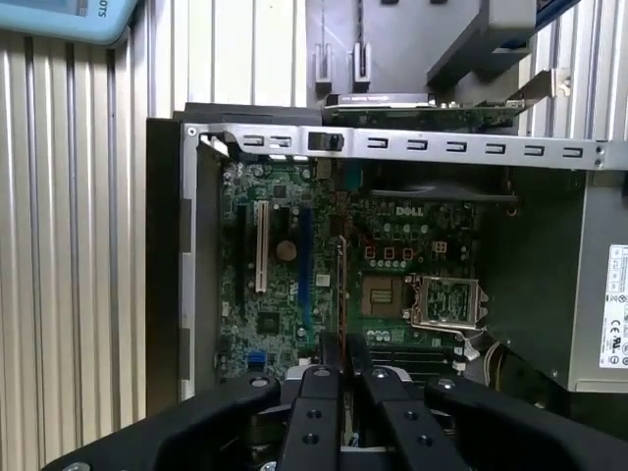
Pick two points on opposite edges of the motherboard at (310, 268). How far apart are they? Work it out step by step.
Physical span ≈ 24.6 cm
Edges: (222, 268), (473, 268)
Span in pixels = 473 - 222 = 251 px
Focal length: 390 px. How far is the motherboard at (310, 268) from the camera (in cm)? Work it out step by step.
Depth = focal length * physical span / span in pixels = 390 * 24.6 / 251 = 38.2 cm
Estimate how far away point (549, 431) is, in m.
0.08
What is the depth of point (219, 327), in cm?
38.3
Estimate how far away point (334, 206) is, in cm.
37.5
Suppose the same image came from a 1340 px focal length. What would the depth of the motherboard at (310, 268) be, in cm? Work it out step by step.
Depth = focal length * physical span / span in pixels = 1340 * 24.6 / 251 = 131.3 cm
